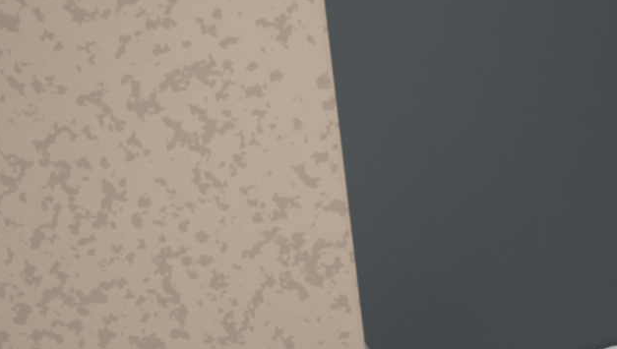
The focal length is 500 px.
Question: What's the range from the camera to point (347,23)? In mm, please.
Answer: 114 mm, roughly.

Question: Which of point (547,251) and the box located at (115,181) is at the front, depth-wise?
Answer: The nearer one is the box located at (115,181).

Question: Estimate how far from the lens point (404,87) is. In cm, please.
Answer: Roughly 11.6 cm from the viewpoint.

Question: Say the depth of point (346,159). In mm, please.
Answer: About 118 mm from the camera.

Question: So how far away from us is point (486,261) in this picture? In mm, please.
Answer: The depth is 122 mm.

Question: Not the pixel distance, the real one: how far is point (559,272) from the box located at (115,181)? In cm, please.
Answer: Around 10.7 cm, point to point.

